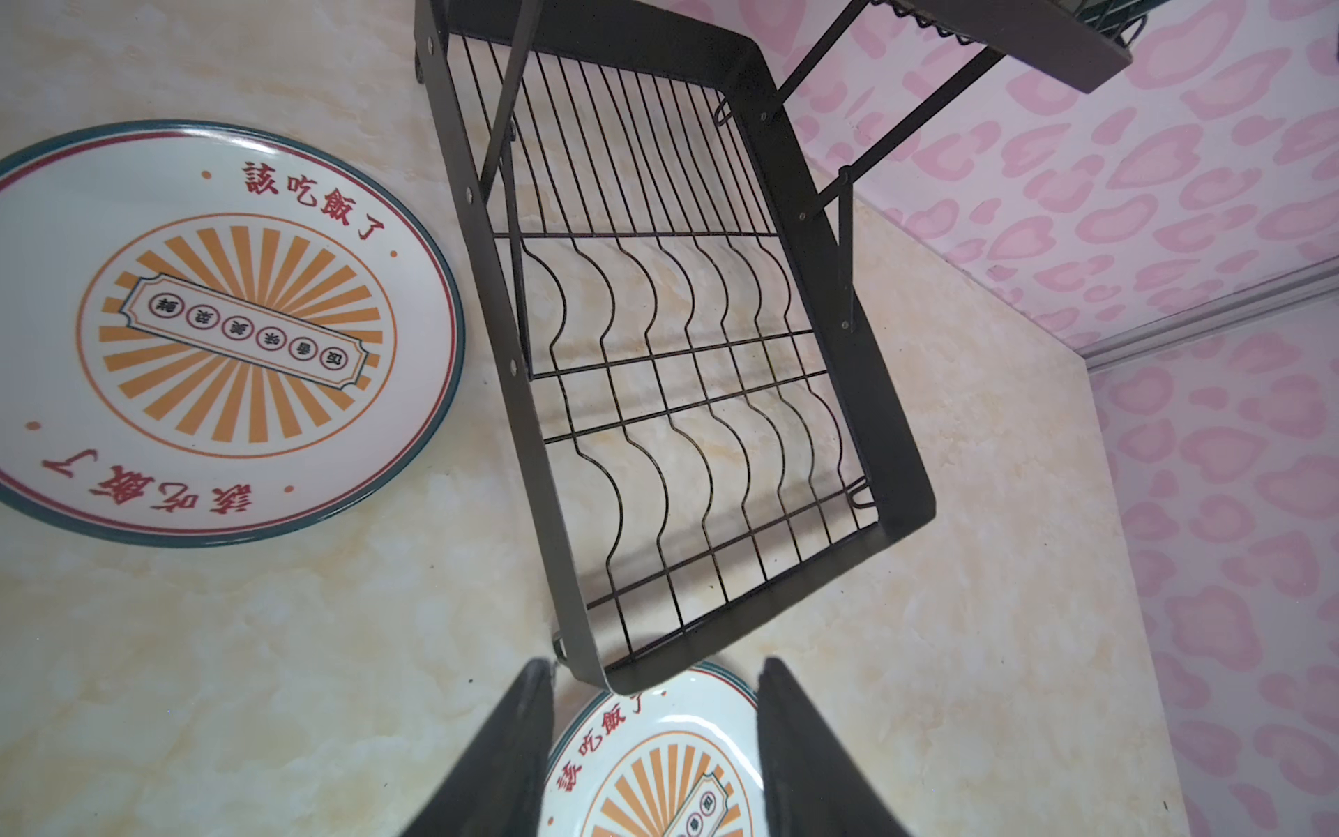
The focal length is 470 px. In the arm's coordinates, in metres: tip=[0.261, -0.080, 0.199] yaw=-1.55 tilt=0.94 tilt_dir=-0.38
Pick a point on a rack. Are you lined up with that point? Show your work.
Rack: pixel (722, 472)
Where the gripper would land if lowered straight down: (485, 637)
Error right in the picture ≈ 0.152 m
Error up in the picture ≈ 0.102 m
Picture right, in the arm's axes = (cos(yaw), sin(yaw)) = (cos(-1.55), sin(-1.55)) = (0.021, -1.000)
Picture up, in the arm's axes = (-sin(yaw), cos(yaw)) = (1.000, 0.021)
Move = error right * picture right + error up * picture up = 0.152 * (0.021, -1.000) + 0.102 * (1.000, 0.021) = (0.105, -0.150) m
New position = tip + move = (0.261, -0.080) + (0.105, -0.150) = (0.366, -0.230) m
Length of the move = sqrt(0.105^2 + (-0.150)^2) = 0.183 m
Lined up (within 0.02 m)? 0.183 >= 0.02, so no
